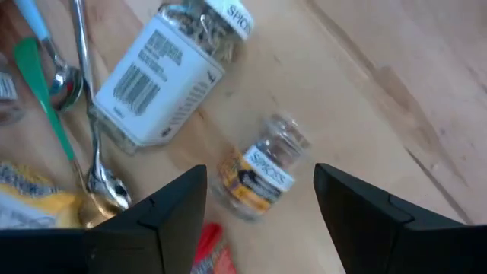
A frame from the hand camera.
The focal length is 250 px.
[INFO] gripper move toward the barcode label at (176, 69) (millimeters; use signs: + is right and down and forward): -47, -42, 43
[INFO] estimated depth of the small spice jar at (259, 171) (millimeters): 129
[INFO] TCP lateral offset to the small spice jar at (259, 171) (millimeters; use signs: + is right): -2
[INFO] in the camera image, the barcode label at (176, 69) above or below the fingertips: above
